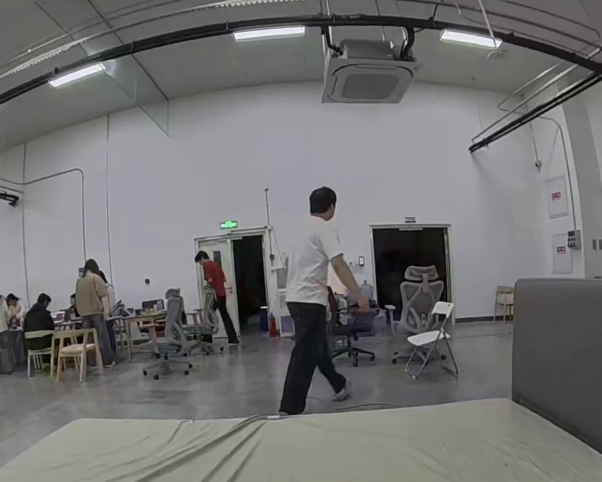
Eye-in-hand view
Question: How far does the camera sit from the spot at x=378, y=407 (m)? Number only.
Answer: 2.696

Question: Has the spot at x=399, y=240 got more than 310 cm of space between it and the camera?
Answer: yes

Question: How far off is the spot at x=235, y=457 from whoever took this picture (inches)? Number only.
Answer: 38.2

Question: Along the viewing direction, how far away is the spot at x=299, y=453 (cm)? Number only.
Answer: 98.4

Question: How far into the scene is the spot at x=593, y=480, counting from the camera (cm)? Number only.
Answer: 59.5

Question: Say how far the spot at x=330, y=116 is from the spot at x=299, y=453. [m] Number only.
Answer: 7.354

